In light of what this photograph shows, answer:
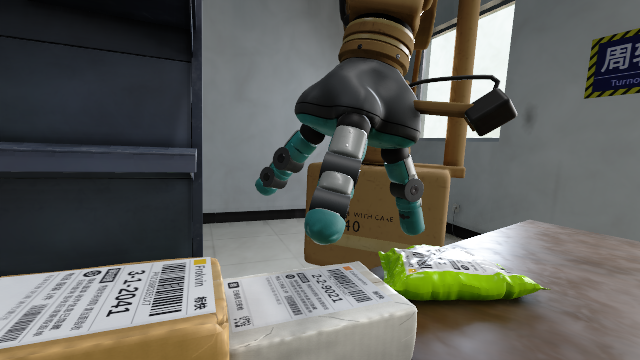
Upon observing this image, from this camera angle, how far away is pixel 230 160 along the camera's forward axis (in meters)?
3.147

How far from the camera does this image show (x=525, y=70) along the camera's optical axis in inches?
95.54

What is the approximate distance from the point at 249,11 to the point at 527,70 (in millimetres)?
2676

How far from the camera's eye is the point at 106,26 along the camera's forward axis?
0.759m

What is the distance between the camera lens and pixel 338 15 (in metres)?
3.406

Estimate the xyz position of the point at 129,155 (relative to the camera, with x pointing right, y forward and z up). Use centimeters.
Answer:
(-34.4, 52.3, 4.4)

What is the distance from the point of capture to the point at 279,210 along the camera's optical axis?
3.422 metres

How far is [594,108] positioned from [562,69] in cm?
38.6

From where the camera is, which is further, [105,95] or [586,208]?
[586,208]

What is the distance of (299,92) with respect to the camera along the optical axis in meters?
3.344

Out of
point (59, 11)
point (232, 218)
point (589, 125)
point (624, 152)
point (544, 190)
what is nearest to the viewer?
point (59, 11)

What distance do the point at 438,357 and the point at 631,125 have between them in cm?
249.9

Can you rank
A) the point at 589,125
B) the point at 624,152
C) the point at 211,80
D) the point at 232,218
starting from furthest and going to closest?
the point at 232,218 → the point at 211,80 → the point at 589,125 → the point at 624,152

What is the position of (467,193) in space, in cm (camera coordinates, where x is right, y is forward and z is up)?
(150.2, 295.5, -13.8)

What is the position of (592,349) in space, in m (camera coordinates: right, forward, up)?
(0.253, 0.270, -0.158)

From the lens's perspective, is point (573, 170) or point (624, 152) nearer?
point (624, 152)

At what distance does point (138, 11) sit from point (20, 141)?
0.438 meters

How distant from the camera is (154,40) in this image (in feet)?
2.636

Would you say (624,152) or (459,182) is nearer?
(624,152)

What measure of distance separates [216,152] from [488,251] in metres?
2.948

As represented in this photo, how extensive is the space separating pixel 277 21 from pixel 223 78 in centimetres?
86.9

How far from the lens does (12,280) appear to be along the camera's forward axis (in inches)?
6.67

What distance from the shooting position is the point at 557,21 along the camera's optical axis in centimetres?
220.9
